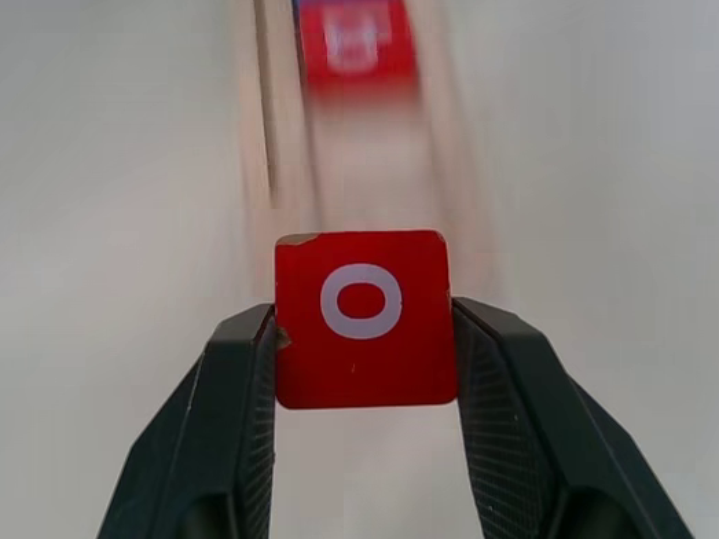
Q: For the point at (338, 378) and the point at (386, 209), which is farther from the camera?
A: point at (386, 209)
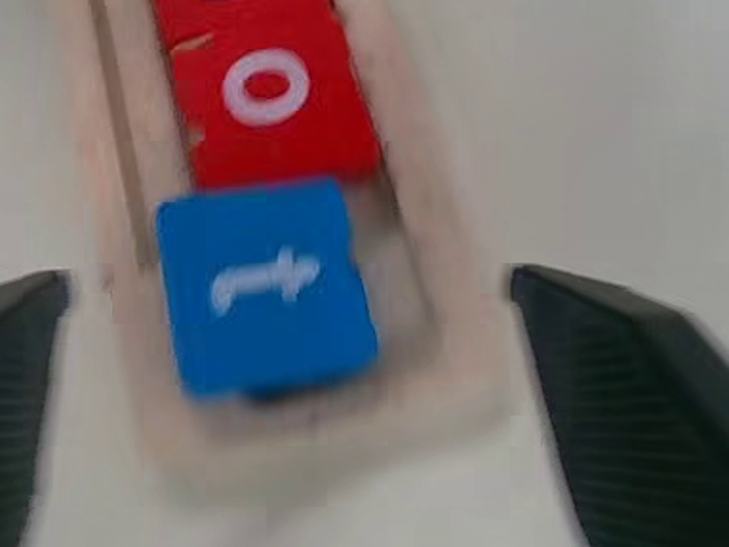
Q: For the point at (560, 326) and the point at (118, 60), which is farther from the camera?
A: point at (118, 60)
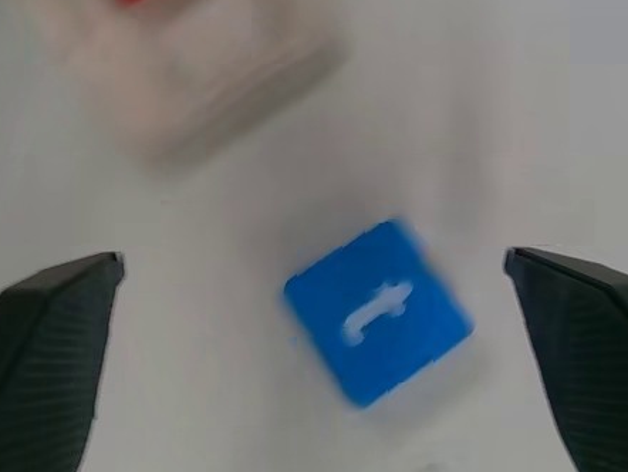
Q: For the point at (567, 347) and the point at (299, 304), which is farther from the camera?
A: point at (299, 304)
